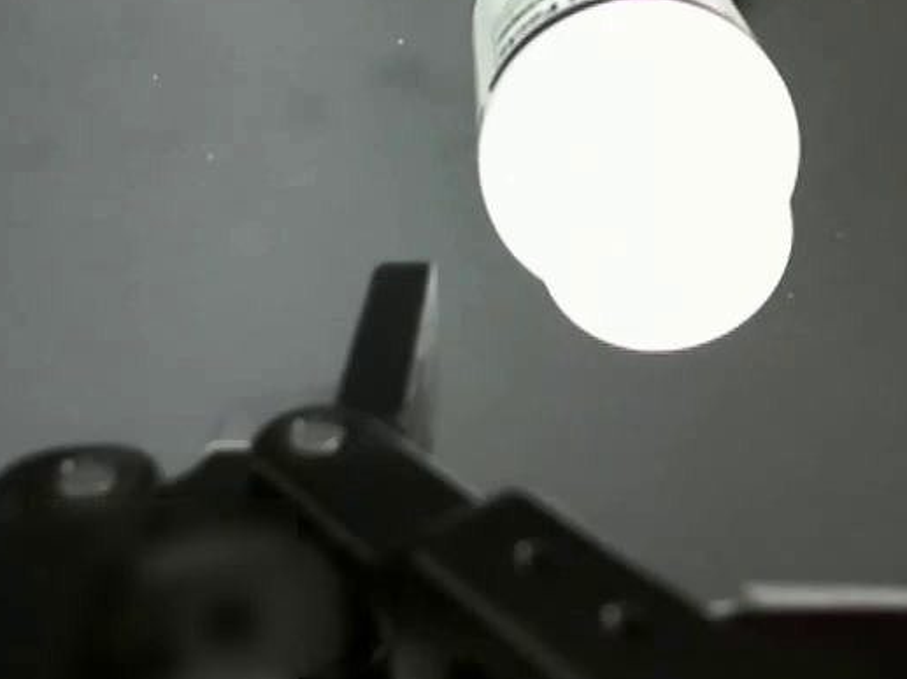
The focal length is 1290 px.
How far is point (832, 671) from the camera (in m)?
0.08
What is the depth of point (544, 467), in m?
0.35
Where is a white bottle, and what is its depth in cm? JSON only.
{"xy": [639, 125], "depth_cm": 20.7}
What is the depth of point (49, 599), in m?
0.09
